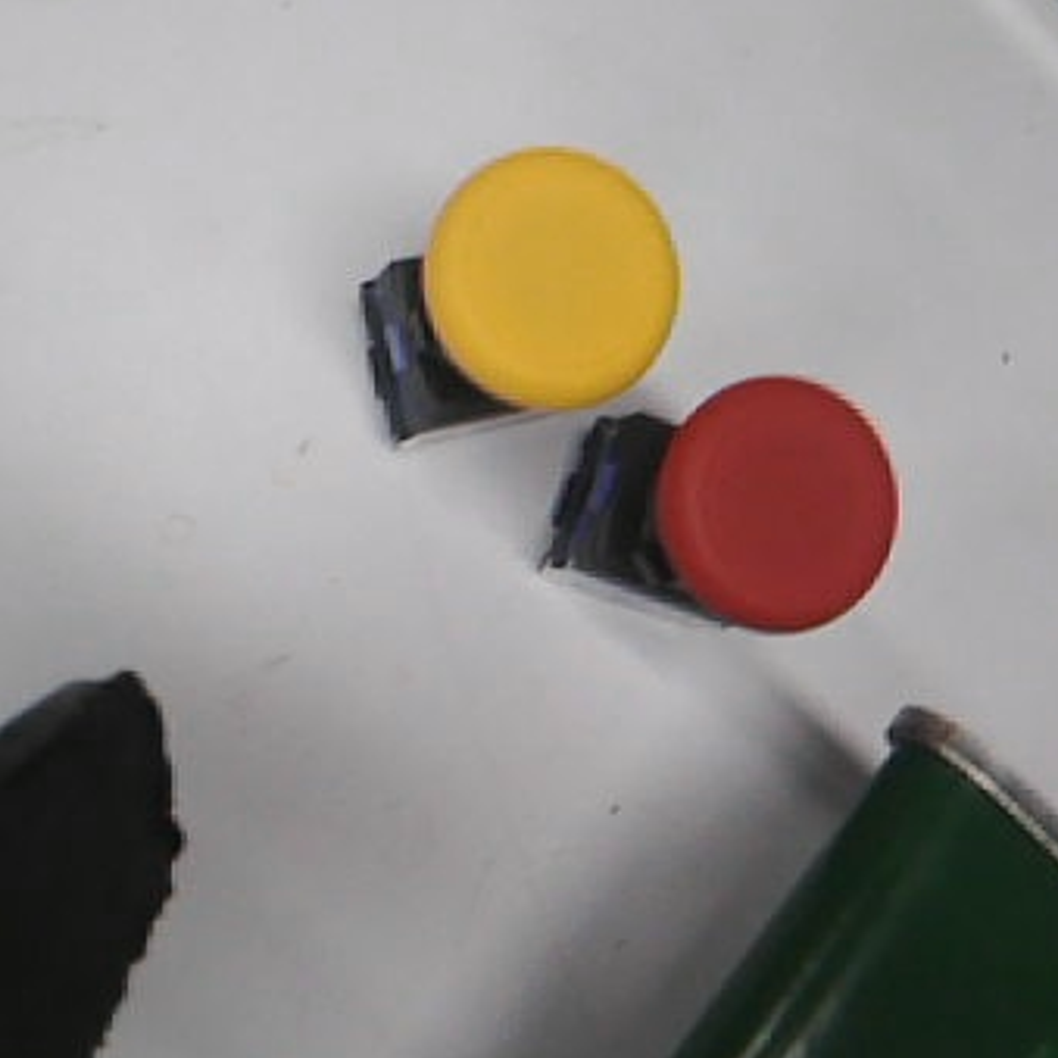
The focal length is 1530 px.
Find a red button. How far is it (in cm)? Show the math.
Location: (775, 504)
Endpoints: (777, 379), (777, 628)
Apparent span = 628 - 379 = 249 px
Real span ≈ 3.7 cm
Distance from the camera = focal length × real span / apparent span = 1530 × 3.7 / 249 = 22.7 cm
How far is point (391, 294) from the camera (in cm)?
25.6
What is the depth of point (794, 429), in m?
0.230
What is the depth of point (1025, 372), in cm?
32.8
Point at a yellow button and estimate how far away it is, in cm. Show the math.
Location: (553, 269)
Endpoints: (552, 151), (552, 407)
Apparent span = 407 - 151 = 256 px
Real span ≈ 3.8 cm
Distance from the camera = focal length × real span / apparent span = 1530 × 3.8 / 256 = 22.7 cm
